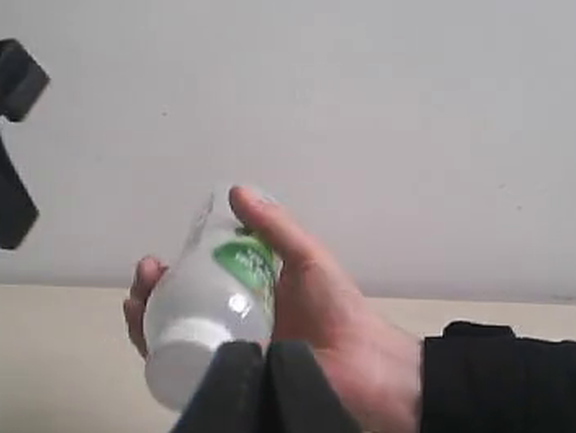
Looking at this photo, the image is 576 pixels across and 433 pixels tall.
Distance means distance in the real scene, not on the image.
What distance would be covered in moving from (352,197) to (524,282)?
0.170 m

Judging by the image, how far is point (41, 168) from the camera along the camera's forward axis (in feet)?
2.397

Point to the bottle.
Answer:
(213, 280)

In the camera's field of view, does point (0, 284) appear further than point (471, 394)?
Yes

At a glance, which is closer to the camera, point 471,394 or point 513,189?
point 471,394

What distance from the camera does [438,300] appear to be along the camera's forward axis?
703 mm

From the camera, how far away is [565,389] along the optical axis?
0.348 metres

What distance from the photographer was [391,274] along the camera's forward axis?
733 mm

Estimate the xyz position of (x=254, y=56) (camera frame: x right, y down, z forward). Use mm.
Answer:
(-28, -135, 670)

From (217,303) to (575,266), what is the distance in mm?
498

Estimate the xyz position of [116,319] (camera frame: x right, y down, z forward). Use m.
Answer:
(-0.144, 0.087, 0.674)

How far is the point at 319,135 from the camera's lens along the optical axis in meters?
0.691

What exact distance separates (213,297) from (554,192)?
1.533ft

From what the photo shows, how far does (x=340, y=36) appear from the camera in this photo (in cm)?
65.6

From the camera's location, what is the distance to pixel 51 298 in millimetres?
713

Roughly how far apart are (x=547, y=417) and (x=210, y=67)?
16.94 inches

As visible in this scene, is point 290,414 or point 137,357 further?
point 137,357

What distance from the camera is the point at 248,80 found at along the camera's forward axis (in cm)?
67.8
